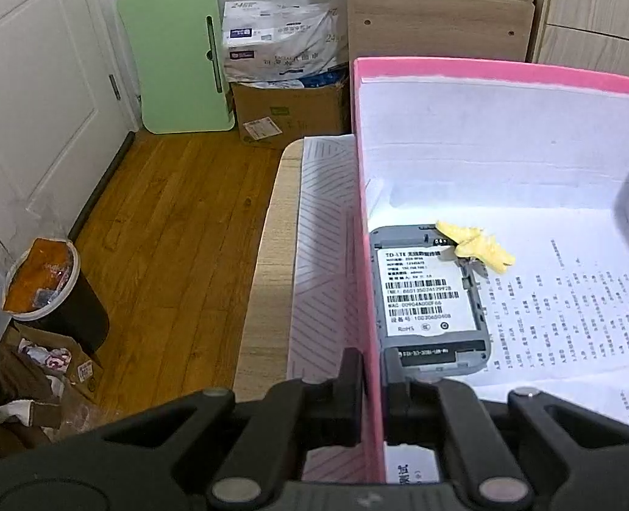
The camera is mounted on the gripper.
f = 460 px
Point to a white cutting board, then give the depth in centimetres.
I don't see a white cutting board.
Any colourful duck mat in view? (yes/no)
no
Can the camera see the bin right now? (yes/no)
yes
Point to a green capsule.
I don't see a green capsule.
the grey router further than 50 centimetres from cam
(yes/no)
no
